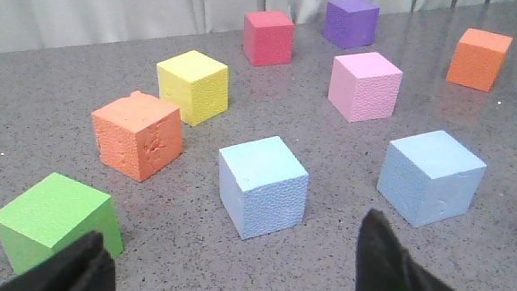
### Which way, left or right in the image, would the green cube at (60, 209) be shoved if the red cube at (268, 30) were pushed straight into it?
left

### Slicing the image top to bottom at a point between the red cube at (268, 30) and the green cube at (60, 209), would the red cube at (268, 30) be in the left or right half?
right

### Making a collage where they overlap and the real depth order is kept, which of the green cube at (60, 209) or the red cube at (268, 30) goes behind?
the red cube

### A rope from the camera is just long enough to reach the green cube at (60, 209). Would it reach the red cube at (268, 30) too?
no

